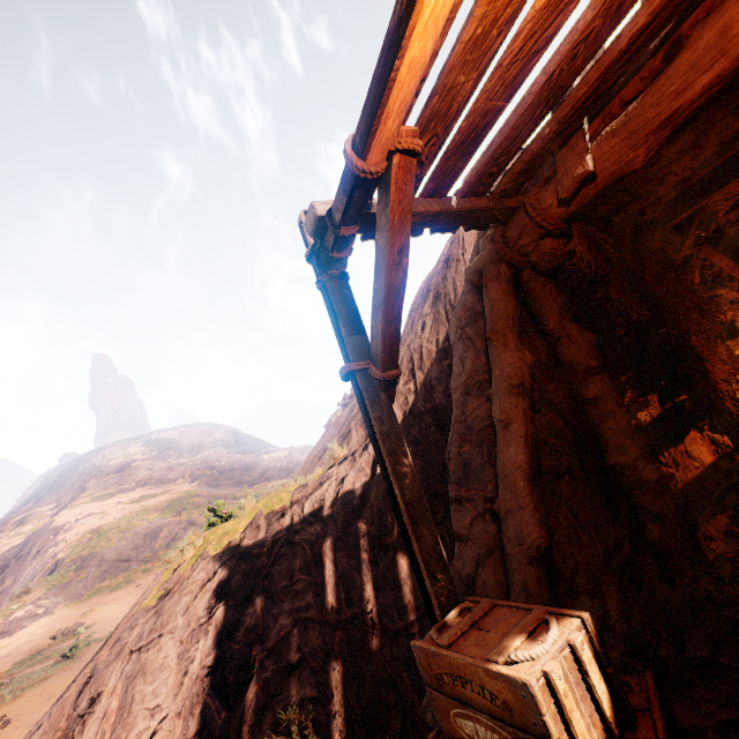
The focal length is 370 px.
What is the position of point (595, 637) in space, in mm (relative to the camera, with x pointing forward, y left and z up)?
(2223, -1358, -1615)

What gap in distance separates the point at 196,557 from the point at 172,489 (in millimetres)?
53601

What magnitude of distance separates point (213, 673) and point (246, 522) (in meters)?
1.94

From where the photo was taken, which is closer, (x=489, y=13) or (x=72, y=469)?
(x=489, y=13)

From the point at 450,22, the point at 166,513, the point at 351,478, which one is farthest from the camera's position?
the point at 166,513

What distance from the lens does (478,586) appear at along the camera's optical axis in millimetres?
3543

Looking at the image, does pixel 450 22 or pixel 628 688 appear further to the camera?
pixel 628 688

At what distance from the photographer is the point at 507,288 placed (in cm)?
427

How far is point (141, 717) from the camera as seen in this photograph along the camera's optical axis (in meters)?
3.71

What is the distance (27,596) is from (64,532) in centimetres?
1464

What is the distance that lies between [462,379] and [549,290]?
1446mm

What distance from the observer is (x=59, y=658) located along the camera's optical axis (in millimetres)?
15109

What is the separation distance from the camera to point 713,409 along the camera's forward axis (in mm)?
4754

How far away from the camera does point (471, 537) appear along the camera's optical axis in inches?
149

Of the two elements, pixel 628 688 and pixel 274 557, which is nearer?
pixel 628 688

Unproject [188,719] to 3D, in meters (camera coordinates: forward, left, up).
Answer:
(3.60, 1.76, -3.42)

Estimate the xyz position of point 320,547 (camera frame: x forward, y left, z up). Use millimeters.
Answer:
(4941, 656, -2386)

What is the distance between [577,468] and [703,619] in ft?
5.41

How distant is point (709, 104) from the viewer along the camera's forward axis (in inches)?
104

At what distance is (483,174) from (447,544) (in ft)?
13.6

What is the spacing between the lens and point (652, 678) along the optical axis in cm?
243

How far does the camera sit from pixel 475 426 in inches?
165

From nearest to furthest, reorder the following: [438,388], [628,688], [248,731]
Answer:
1. [628,688]
2. [248,731]
3. [438,388]
